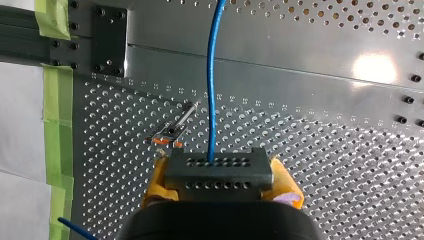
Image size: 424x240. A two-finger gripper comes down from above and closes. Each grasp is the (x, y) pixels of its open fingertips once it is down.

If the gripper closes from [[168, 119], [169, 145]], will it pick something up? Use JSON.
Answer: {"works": true}

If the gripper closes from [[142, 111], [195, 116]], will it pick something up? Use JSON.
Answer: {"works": false, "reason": "misses"}

